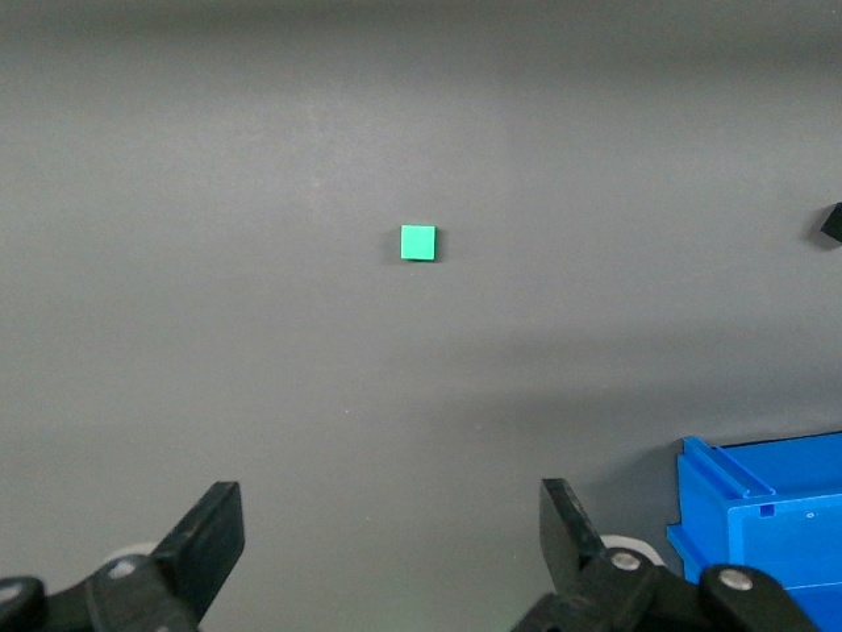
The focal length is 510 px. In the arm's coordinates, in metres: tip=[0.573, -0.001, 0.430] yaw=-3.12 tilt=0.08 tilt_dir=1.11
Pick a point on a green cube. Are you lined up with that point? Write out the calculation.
Green cube: pixel (417, 242)
Spot straight below the gripper: (429, 316)
Gap right in the image ≈ -0.010 m
Gap up in the image ≈ 0.084 m
Image right, in the arm's axes = (cos(yaw), sin(yaw)) = (cos(-3.12), sin(-3.12)) = (-1.000, -0.022)
Image up, in the arm's axes = (-sin(yaw), cos(yaw)) = (0.022, -1.000)
Move = gap right * image right + gap up * image up = -0.010 * (-1.000, -0.022) + 0.084 * (0.022, -1.000) = (0.012, -0.084) m
Goal = tip + move = (0.573, -0.001) + (0.012, -0.084) = (0.585, -0.085) m
Distance to move = sqrt(0.012^2 + (-0.084)^2) = 0.085 m
Lined up (within 0.02 m)? 0.085 >= 0.02, so no
